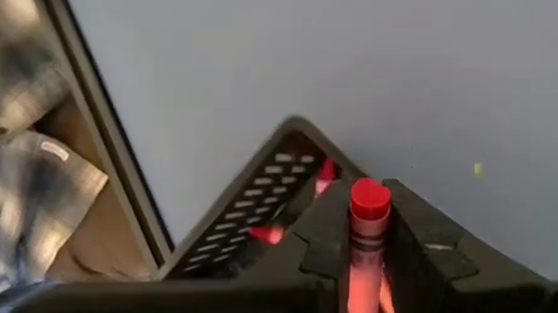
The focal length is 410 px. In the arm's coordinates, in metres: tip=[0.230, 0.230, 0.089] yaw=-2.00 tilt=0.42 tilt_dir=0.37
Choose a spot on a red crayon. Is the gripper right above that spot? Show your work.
Red crayon: pixel (368, 235)
Spot straight below the gripper: (410, 155)
Offset right in the picture ≈ 0.004 m
Offset up in the picture ≈ -0.004 m
Picture right, in the arm's axes = (cos(yaw), sin(yaw)) = (cos(-2.00), sin(-2.00)) = (-0.416, -0.909)
Picture up, in the arm's axes = (-sin(yaw), cos(yaw)) = (0.909, -0.416)
Move = offset right * picture right + offset up * picture up = 0.004 * (-0.416, -0.909) + (-0.004) * (0.909, -0.416) = (-0.005, -0.002) m
Goal = tip + move = (0.230, 0.230) + (-0.005, -0.002) = (0.225, 0.228) m
Distance to move = sqrt((-0.005)^2 + (-0.002)^2) = 0.005 m
Lined up (within 0.02 m)? 0.005 < 0.02, so yes
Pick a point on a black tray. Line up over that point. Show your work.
Black tray: pixel (245, 208)
Spot straight below the gripper: (410, 155)
Offset right in the picture ≈ -0.066 m
Offset up in the picture ≈ -0.020 m
Picture right, in the arm's axes = (cos(yaw), sin(yaw)) = (cos(-2.00), sin(-2.00)) = (-0.416, -0.909)
Picture up, in the arm's axes = (-sin(yaw), cos(yaw)) = (0.909, -0.416)
Move = offset right * picture right + offset up * picture up = -0.066 * (-0.416, -0.909) + (-0.020) * (0.909, -0.416) = (0.009, 0.068) m
Goal = tip + move = (0.230, 0.230) + (0.009, 0.068) = (0.239, 0.298) m
Distance to move = sqrt(0.009^2 + 0.068^2) = 0.069 m
Lined up before the move (within 0.02 m)? 0.069 >= 0.02, so no
